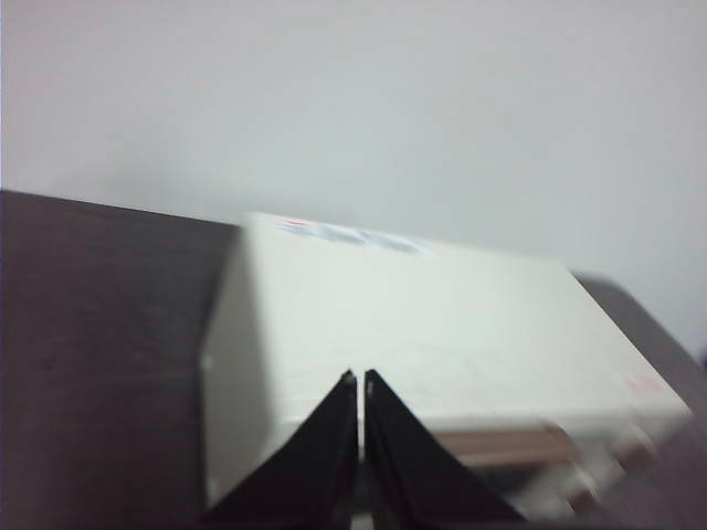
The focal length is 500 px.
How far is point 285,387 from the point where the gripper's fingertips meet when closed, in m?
0.176

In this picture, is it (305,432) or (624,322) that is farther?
(624,322)

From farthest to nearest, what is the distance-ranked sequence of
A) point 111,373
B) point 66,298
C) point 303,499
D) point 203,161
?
point 203,161
point 66,298
point 111,373
point 303,499

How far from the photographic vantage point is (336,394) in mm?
106

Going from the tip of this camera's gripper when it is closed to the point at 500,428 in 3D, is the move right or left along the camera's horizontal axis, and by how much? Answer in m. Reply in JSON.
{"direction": "right", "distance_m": 0.093}

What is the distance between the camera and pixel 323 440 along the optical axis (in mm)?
87

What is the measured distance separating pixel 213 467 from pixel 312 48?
1.593 ft

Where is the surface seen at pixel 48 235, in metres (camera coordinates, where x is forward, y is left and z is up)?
(0.604, 0.376, 0.036)

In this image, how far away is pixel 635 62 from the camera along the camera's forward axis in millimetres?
755

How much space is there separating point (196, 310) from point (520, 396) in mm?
393

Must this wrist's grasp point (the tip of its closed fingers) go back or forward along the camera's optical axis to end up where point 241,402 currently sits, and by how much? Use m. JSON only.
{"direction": "forward", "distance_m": 0.218}

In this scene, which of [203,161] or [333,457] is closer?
[333,457]

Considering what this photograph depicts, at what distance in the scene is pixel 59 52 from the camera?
55.6cm

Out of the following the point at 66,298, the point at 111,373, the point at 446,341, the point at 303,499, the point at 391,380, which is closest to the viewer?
the point at 303,499

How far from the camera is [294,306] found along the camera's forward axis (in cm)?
34.7

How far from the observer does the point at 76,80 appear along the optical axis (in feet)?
1.897

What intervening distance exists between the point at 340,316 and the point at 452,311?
10.6cm

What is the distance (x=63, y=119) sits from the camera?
600 mm

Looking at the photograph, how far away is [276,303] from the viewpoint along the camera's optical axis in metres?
0.342

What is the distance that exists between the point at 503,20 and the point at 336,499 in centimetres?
70.7

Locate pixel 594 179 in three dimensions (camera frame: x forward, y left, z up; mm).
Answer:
(891, -412, 153)

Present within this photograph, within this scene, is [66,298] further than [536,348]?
Yes

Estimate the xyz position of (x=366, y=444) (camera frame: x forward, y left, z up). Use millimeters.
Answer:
(106, -1, -38)

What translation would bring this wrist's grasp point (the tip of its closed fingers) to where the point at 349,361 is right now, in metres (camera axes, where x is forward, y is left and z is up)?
(0.200, 0.009, -0.032)

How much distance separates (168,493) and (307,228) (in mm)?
250

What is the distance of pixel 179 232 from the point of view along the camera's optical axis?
70.0cm

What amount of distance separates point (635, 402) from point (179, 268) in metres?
0.522
